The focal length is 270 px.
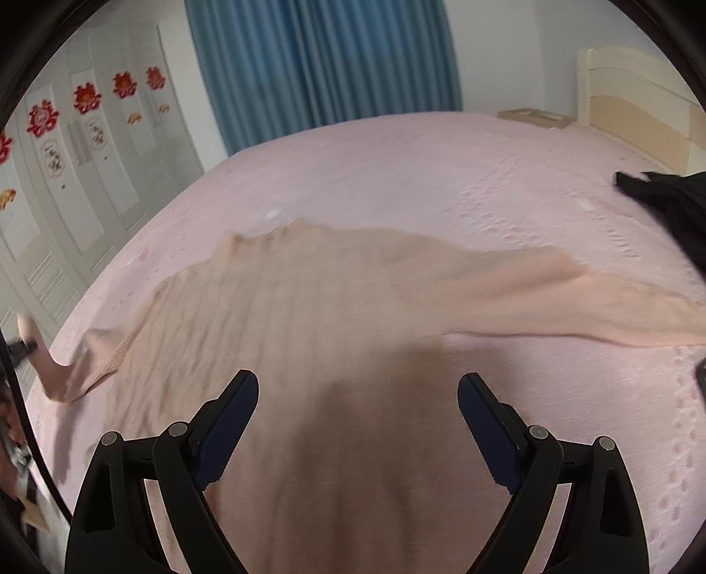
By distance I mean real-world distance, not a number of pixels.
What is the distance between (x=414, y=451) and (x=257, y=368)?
0.457 ft

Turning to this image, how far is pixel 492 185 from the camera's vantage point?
398mm

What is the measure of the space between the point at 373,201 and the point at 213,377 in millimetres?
338

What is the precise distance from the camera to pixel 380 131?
33.80 inches

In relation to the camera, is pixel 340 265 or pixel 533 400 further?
pixel 340 265

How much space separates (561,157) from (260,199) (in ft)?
2.537

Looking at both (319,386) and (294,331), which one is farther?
(294,331)

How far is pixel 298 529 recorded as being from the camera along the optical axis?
118 millimetres

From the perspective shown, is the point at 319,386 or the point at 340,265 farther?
the point at 340,265

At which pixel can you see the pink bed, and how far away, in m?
[397, 168], 0.515 m

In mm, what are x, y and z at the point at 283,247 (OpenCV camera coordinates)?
(-99, -71, 349)

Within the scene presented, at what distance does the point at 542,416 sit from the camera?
14.4cm

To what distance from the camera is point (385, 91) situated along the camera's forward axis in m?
1.533

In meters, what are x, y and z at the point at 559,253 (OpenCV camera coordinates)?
(0.192, -0.045, 0.206)

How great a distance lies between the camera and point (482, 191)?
1.270ft

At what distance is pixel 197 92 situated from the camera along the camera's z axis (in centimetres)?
150.5

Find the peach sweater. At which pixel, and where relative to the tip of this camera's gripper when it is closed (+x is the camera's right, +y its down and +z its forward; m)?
[308, 335], offset (-0.043, -0.007, 0.100)

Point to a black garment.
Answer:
(662, 198)

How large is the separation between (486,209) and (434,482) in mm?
345

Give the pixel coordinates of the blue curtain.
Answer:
(326, 61)

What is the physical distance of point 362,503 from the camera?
0.422ft
